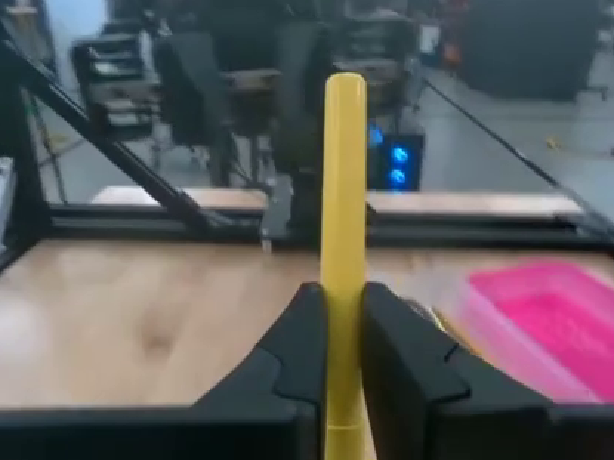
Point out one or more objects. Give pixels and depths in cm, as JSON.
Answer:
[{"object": "yellow pencil", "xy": [345, 203], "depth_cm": 10.1}]

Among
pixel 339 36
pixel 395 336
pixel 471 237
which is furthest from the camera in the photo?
pixel 471 237

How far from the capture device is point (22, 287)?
0.51 m

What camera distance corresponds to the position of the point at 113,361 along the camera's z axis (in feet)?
1.33

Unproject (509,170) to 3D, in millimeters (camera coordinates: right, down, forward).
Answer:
(1468, -430, 3475)

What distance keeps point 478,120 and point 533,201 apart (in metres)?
4.18

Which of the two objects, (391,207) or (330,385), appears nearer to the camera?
(330,385)

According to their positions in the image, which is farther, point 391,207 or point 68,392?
point 391,207

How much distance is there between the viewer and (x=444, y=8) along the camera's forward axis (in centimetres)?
483.7

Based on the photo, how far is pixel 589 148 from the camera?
3.83 m

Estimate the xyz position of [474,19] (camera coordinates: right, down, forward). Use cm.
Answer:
(168.6, -211.8, 481.4)

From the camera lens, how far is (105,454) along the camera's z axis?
0.109ft

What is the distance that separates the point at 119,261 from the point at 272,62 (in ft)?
1.24

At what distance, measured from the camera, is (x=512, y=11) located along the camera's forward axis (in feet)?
15.41

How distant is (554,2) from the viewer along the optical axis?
15.071ft

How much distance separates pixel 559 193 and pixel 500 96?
2347 mm

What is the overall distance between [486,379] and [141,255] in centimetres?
55.7

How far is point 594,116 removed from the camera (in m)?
4.51
